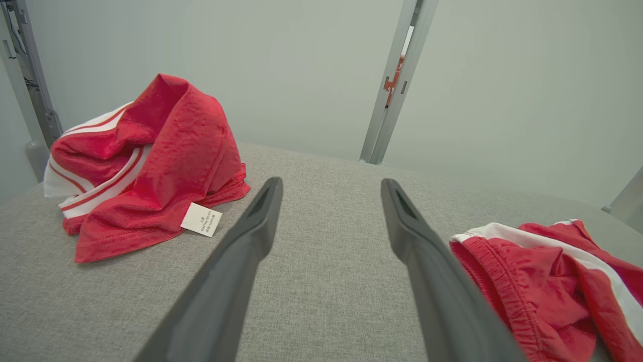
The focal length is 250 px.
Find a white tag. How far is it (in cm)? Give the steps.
Pixel: (202, 220)
Opposite edges: (186, 214), (217, 225)
Apparent size = sqrt((217 - 186)^2 + (225 - 214)^2) = 33 px
Real size ≈ 3.2 cm
Depth = focal length * real size / apparent size = 250 * 3.2 / 33 = 24.2 cm
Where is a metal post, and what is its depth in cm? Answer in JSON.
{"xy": [397, 81], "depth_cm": 67.2}
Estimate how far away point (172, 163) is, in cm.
21.3
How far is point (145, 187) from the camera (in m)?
0.220
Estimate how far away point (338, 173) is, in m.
0.406
